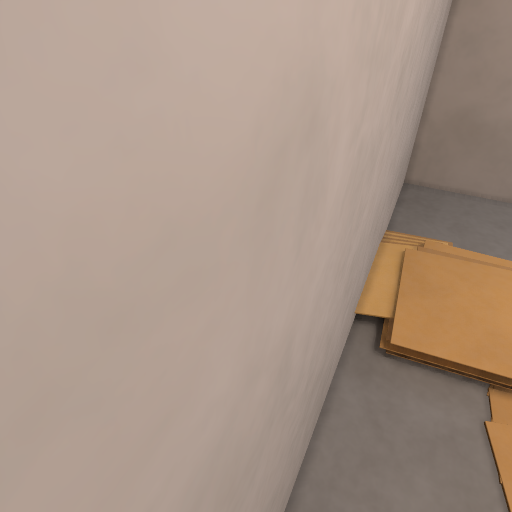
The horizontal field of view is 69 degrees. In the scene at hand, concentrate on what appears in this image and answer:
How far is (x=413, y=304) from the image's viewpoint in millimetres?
1816

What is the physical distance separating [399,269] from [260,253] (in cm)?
188.4

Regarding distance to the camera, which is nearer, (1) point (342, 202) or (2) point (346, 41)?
(2) point (346, 41)

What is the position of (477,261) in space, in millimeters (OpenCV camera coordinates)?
(1236, 31, 2066)

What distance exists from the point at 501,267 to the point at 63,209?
2360mm

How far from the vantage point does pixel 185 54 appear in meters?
0.176

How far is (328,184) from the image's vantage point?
20.88 inches

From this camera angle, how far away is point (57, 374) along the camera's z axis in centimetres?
15.7

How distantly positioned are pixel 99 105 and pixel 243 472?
0.543m

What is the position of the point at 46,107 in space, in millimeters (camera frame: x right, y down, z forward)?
(-69, -49, 121)

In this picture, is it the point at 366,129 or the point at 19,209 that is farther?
the point at 366,129

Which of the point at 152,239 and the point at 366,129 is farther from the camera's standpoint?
the point at 366,129

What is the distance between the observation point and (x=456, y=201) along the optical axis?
9.187ft

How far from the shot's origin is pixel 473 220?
102.65 inches

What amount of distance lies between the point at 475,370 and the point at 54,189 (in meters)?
1.869

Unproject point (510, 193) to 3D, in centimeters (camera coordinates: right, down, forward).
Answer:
(187.5, -46.1, 273.0)

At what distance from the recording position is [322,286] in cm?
72.7

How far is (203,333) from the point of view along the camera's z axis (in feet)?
0.920

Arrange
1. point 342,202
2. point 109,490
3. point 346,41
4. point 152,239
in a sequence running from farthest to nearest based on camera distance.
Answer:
point 342,202 → point 346,41 → point 109,490 → point 152,239

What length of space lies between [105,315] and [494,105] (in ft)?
9.837

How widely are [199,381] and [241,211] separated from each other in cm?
14.0

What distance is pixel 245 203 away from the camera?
28.6 cm

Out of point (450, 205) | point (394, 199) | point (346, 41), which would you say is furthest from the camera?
point (450, 205)
